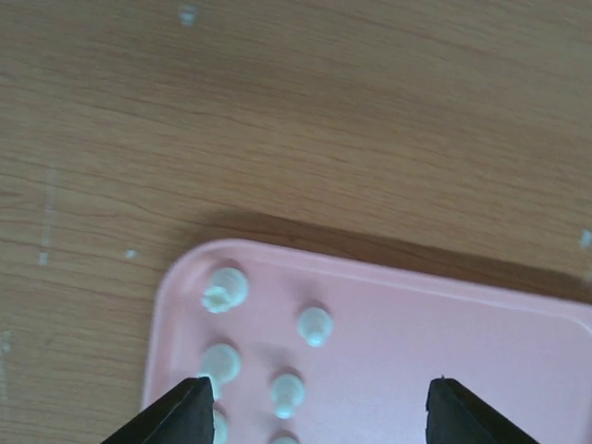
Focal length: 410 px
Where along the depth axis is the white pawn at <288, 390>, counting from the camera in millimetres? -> 196 millimetres
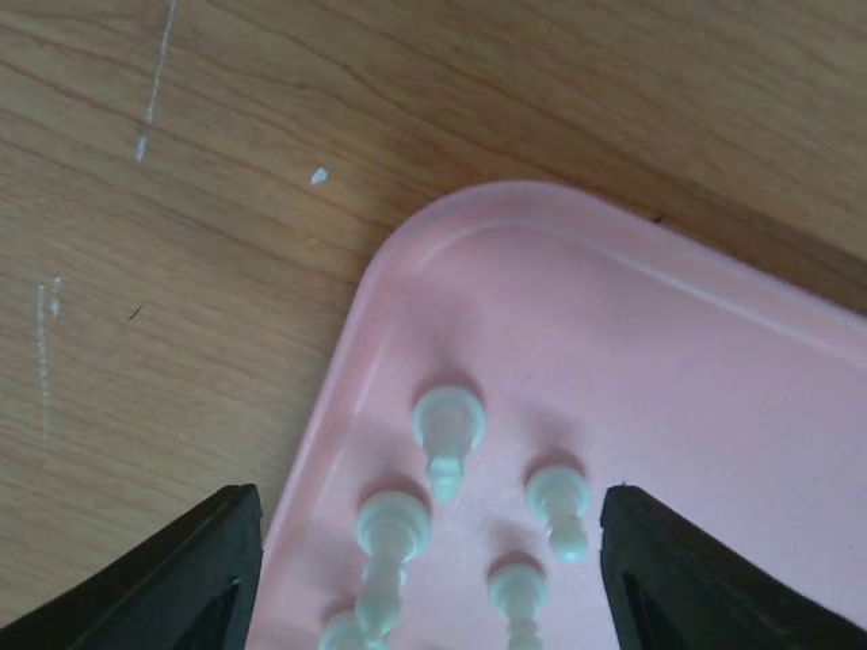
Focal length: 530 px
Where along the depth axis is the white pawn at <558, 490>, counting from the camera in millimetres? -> 131 millimetres
